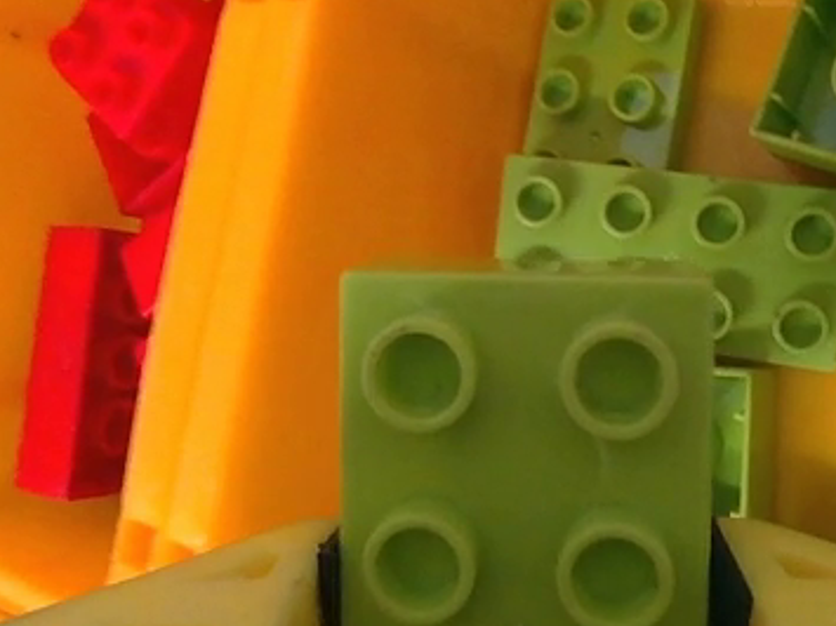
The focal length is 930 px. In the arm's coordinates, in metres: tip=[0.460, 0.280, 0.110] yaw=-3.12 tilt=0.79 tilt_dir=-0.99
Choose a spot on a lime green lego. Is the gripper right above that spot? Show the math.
Lime green lego: at (526, 535)
Going straight down, the gripper lands at: (529, 564)
Gap right in the image ~ 0.007 m
Gap up in the image ~ 0.005 m
Image right, in the arm's axes = (cos(yaw), sin(yaw)) = (cos(-3.12), sin(-3.12)) = (-1.000, -0.022)
Image up, in the arm's axes = (-sin(yaw), cos(yaw)) = (0.022, -1.000)
Move = gap right * image right + gap up * image up = 0.007 * (-1.000, -0.022) + 0.005 * (0.022, -1.000) = (-0.007, -0.005) m
New position = tip + move = (0.460, 0.280) + (-0.007, -0.005) = (0.453, 0.275) m
Distance to move = sqrt((-0.007)**2 + (-0.005)**2) = 0.009 m
Lined up (within 0.02 m)? 0.009 < 0.02, so yes
